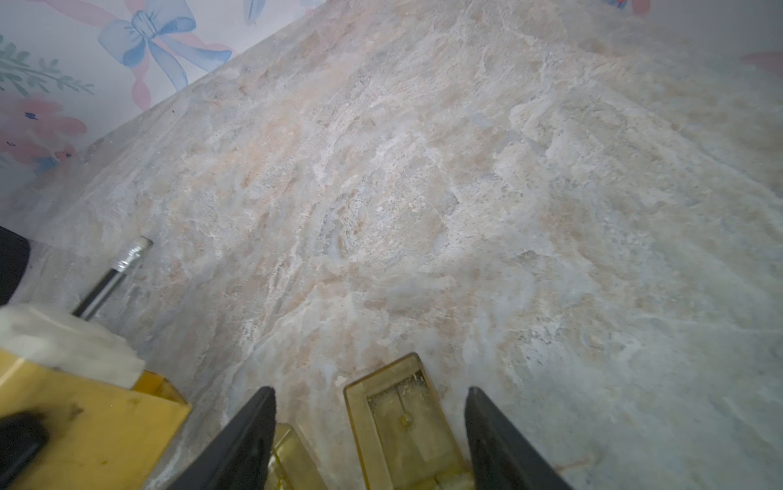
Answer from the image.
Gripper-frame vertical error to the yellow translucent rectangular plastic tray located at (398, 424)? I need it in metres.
down: 0.07 m
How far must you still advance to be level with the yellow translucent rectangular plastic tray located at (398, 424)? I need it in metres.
0.03 m
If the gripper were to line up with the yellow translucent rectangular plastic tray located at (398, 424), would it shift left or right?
right
